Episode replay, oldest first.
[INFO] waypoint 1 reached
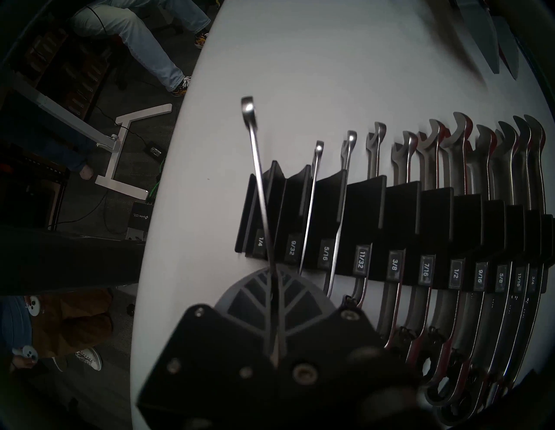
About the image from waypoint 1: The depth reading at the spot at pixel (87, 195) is 125.2 cm.
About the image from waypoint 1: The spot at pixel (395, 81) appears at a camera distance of 15.4 cm.
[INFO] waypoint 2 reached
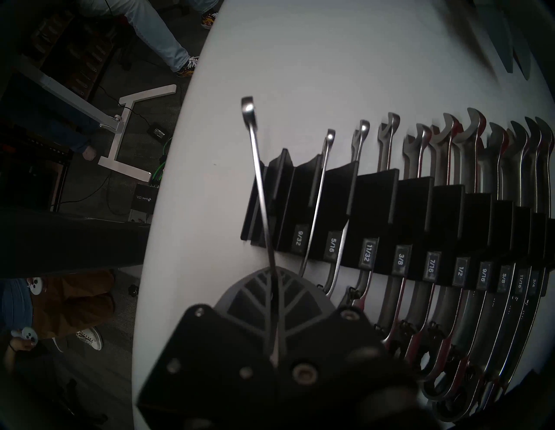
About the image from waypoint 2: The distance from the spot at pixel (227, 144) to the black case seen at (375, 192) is 10.7 cm.
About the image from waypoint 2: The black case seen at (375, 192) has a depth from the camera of 10.7 cm.
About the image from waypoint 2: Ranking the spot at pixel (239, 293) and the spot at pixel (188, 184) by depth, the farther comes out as the spot at pixel (188, 184).
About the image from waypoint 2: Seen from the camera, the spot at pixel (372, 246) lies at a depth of 10.9 cm.
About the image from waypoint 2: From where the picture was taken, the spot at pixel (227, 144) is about 15.4 cm away.
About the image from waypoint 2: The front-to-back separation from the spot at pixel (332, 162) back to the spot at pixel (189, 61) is 101.2 cm.
